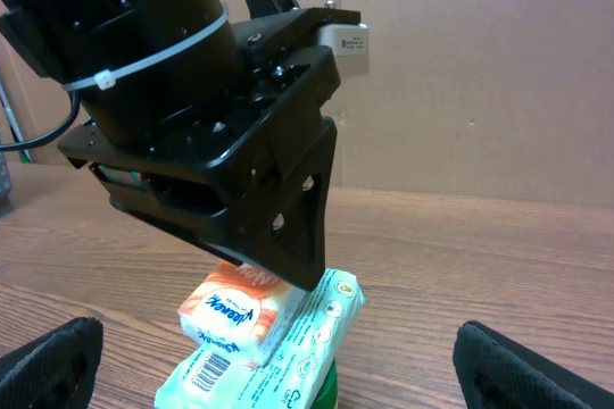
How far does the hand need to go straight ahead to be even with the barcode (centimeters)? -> Around 5.3 centimeters forward.
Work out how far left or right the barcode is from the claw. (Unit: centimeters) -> Probably 3.2 centimeters left.
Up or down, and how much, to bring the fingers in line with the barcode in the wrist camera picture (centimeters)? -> Offset is 7.2 centimeters down.
